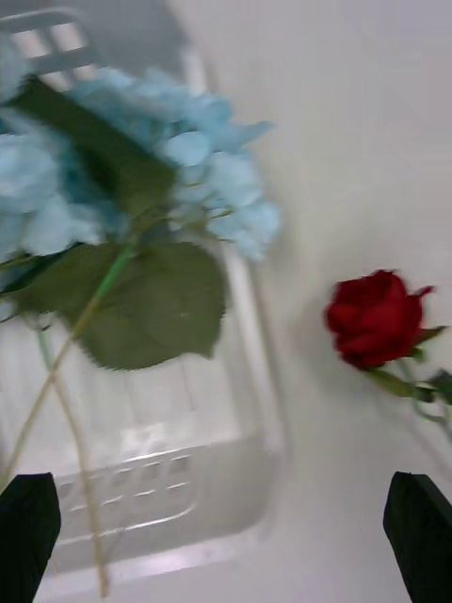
The red bloom seen at (376,318) is approximately 0.069 m in width.
